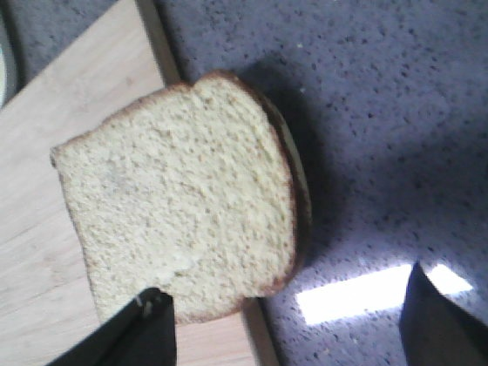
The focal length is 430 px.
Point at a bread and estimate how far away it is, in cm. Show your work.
Location: (185, 191)
Opposite edges: (155, 92), (223, 315)
Size in pixels = √((223 − 155)² + (315 − 92)²) = 233 px
Actual size ≈ 11.1 cm
Depth = focal length × actual size / size in pixels = 430 × 11.1 / 233 = 20.5 cm
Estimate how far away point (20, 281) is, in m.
0.31
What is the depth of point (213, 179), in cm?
19.6
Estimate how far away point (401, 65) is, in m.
0.18
